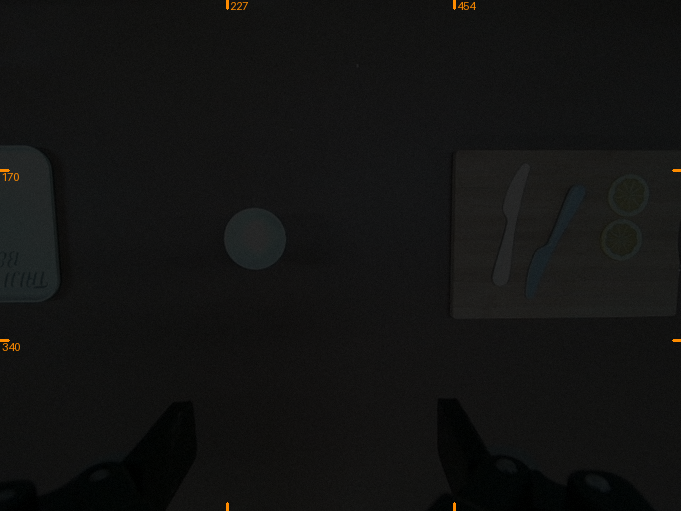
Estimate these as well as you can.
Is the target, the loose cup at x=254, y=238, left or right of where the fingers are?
Left.
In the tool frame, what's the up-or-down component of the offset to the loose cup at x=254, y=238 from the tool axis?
0.042 m up.
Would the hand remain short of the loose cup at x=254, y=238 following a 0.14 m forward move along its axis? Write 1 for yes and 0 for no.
1
